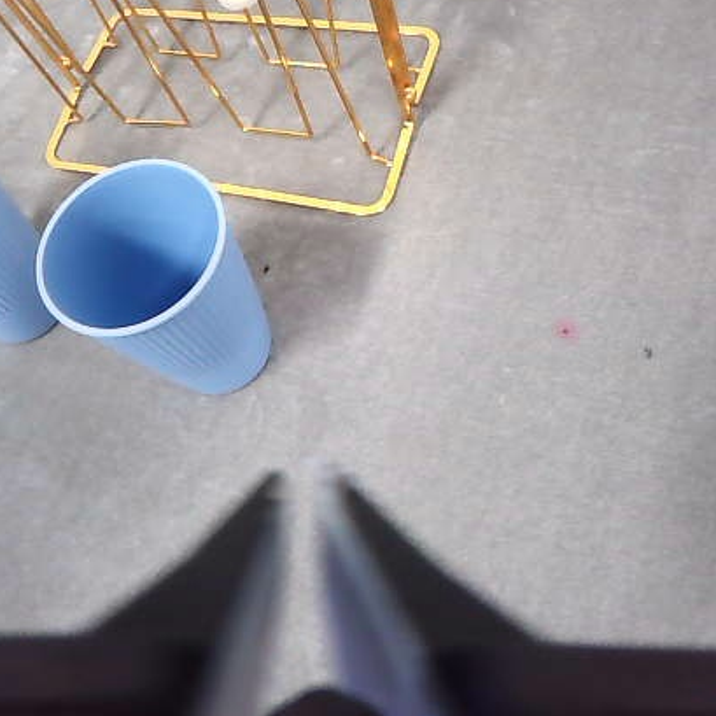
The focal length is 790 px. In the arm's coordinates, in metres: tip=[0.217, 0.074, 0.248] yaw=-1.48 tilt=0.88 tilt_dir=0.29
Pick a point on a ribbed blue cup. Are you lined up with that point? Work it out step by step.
Ribbed blue cup: at (142, 272)
Spot straight below the gripper: (442, 672)
Error right in the picture ≈ -0.132 m
Error up in the picture ≈ 0.180 m
Picture right, in the arm's axes = (cos(yaw), sin(yaw)) = (cos(-1.48), sin(-1.48)) = (0.091, -0.996)
Picture up, in the arm's axes = (-sin(yaw), cos(yaw)) = (0.996, 0.091)
Move = error right × picture right + error up × picture up = -0.132 × (0.091, -0.996) + 0.180 × (0.996, 0.091) = (0.167, 0.148) m
Target = tip + move = (0.217, 0.074) + (0.167, 0.148) = (0.384, 0.222) m
Distance to move = √(0.167² + 0.148²) = 0.223 m
Lined up (within 0.02 m)? 0.223 ≥ 0.02, so no
